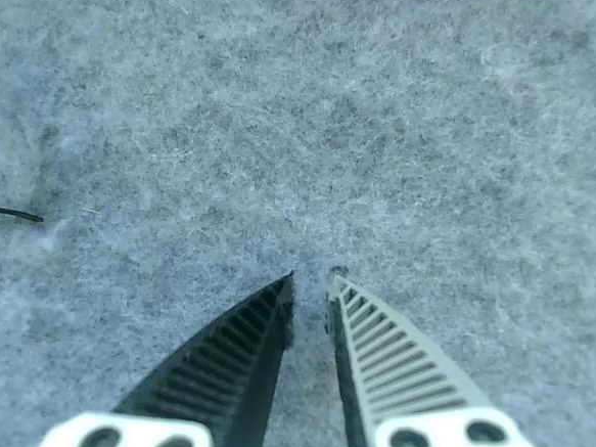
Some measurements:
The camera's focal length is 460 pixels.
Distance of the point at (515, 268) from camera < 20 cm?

yes

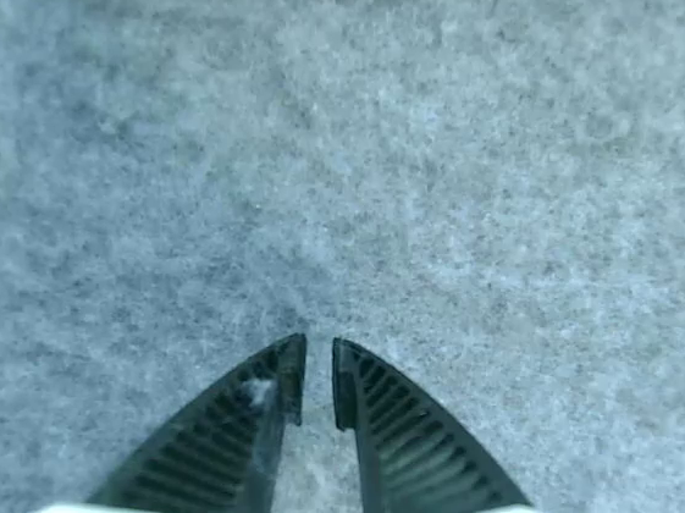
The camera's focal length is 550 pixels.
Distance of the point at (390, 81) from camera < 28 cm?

yes

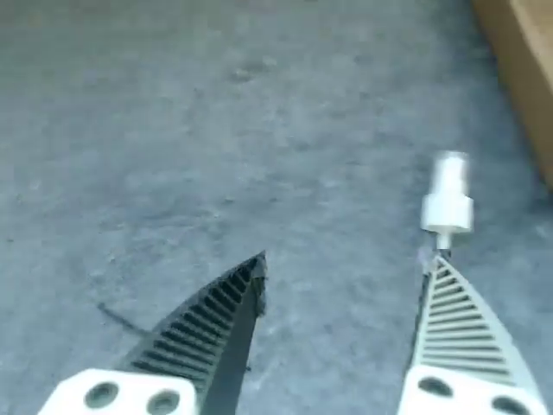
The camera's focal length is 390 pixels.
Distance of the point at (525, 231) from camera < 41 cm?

yes

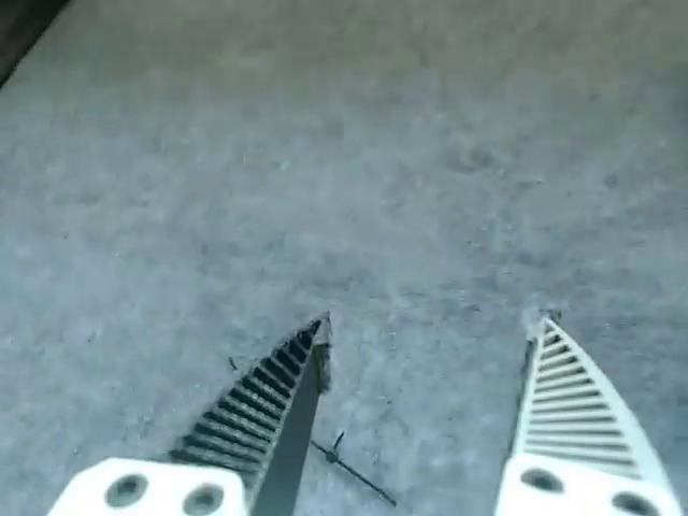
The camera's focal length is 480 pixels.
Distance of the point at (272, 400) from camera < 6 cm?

no

